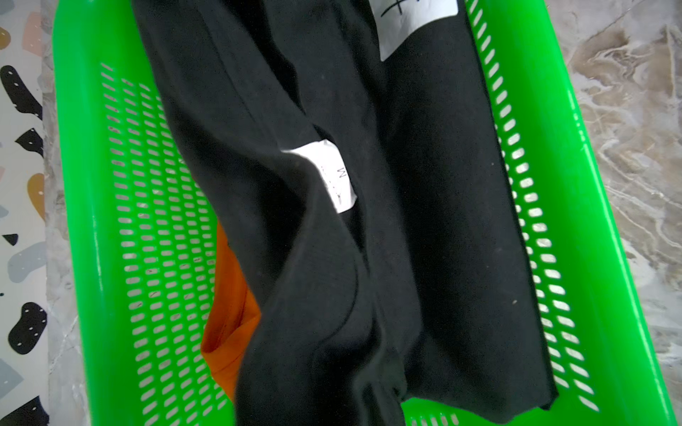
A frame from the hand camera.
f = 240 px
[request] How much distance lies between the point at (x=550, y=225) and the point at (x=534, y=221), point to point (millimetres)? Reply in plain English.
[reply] The estimated distance from the point at (x=534, y=221) to the point at (x=550, y=225) is 7 millimeters.
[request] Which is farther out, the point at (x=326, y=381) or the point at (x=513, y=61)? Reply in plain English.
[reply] Of the point at (x=326, y=381) and the point at (x=513, y=61), the one with the larger depth is the point at (x=513, y=61).
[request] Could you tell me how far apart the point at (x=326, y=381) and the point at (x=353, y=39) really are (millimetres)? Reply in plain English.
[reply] The Euclidean distance from the point at (x=326, y=381) to the point at (x=353, y=39) measures 162 millimeters.
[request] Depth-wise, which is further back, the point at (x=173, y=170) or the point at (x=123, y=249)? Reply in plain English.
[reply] Of the point at (x=173, y=170) and the point at (x=123, y=249), the more remote from the camera is the point at (x=173, y=170).
